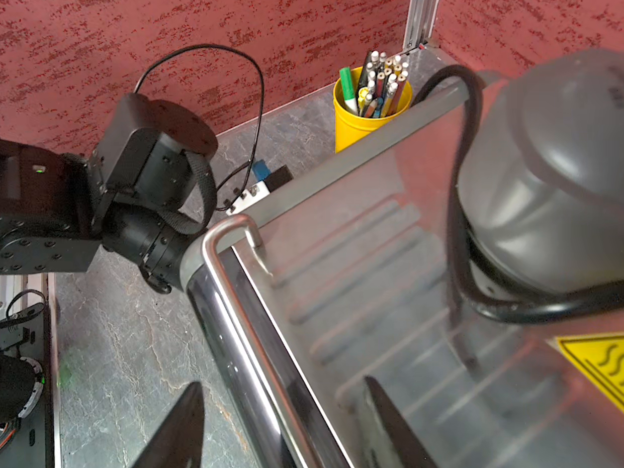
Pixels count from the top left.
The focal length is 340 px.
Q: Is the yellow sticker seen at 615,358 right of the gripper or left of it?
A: Right
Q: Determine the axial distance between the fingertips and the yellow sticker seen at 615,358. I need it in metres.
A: Approx. 0.016 m
